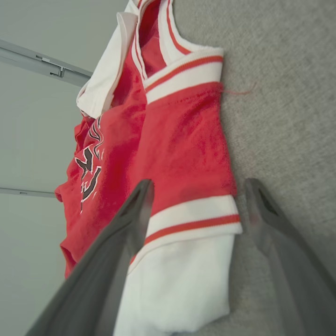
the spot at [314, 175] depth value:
7.3 centimeters
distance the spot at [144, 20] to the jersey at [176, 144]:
16.7 centimeters
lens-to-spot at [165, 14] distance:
19.7 centimeters
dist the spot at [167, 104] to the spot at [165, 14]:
12.5 centimeters
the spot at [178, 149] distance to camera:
11.6 centimeters
